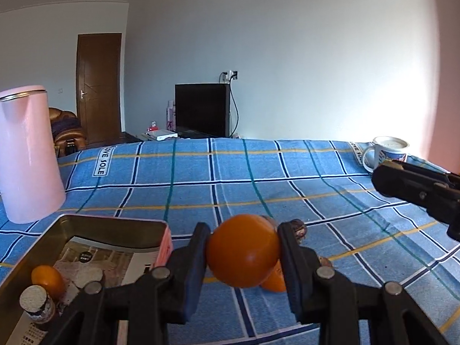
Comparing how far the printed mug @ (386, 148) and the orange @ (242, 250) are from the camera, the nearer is the orange.
